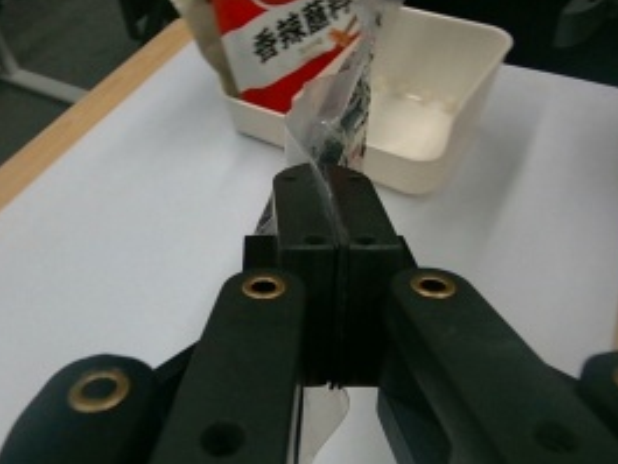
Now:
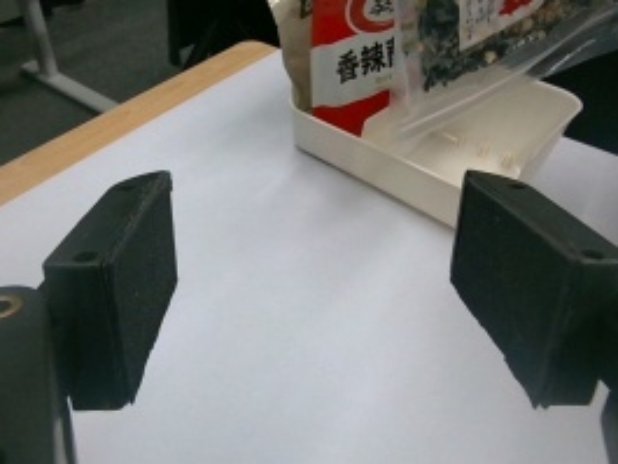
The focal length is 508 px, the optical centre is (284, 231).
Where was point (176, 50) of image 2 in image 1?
[132, 22]
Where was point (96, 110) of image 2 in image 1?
[65, 101]
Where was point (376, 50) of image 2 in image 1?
[293, 21]
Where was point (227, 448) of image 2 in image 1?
hidden
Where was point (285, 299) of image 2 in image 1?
hidden
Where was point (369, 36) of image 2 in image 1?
[281, 8]
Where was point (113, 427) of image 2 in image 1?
hidden
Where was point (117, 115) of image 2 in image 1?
[59, 128]
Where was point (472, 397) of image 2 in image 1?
hidden
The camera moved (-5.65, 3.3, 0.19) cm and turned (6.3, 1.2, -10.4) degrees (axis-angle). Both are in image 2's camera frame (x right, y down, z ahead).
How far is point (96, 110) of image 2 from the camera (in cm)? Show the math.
Match in image 1: (65, 101)
Lens distortion: small
Corrected for the turn = (65, 101) rotated by (-6.3, -1.2, 10.4) degrees = (80, 121)
Parallax in x = 80 − 96 = -16 px
Pixels from centre = 80 − 284 = -204 px
Depth = (focal length × move right − pixels from centre × move ahead) / parallax = (508 × (-5.65) − (-204) × 0.19) / (-16) = (-2870.2 − (-38.76)) / (-16) = -2831.44 / (-16) = 177.0 cm
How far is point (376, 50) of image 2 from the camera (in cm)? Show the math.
Match in image 1: (293, 21)
Lens distortion: small
Corrected for the turn = (293, 21) rotated by (-6.3, -1.2, 10.4) degrees = (314, 88)
Parallax in x = 314 − 376 = -62 px
Pixels from centre = 314 − 284 = 30 px
Depth = (focal length × move right − pixels from centre × move ahead) / parallax = (508 × (-5.65) − 30 × 0.19) / (-62) = (-2870.2 − 5.7) / (-62) = -2875.9 / (-62) = 46.4 cm
